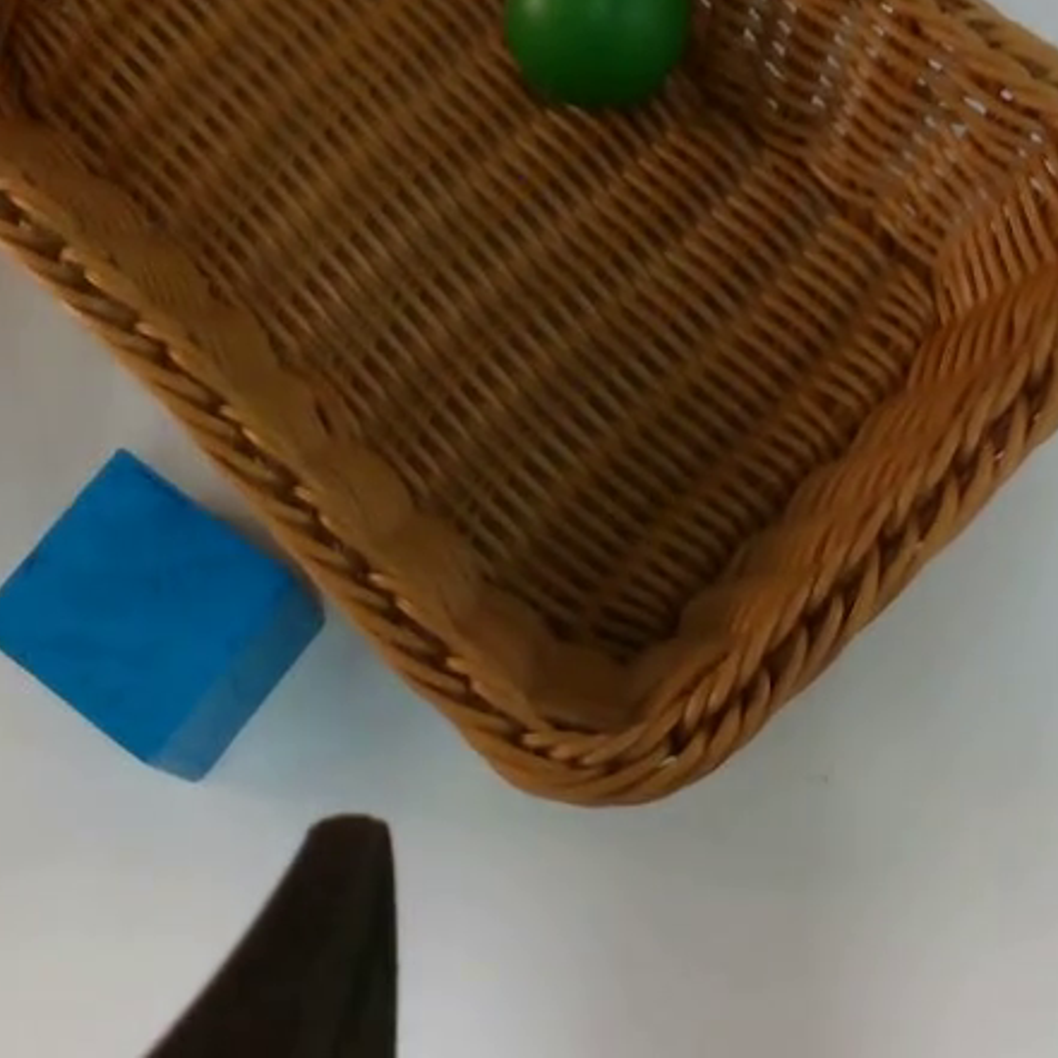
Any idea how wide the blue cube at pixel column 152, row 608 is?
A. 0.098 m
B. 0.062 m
B
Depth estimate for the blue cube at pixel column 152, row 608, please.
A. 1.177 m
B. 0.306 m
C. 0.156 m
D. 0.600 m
B
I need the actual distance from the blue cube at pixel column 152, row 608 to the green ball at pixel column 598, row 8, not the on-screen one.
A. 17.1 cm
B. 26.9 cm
A
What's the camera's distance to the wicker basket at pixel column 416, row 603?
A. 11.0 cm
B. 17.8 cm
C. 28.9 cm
C
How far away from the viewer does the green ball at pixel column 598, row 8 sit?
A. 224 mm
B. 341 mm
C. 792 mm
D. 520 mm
B
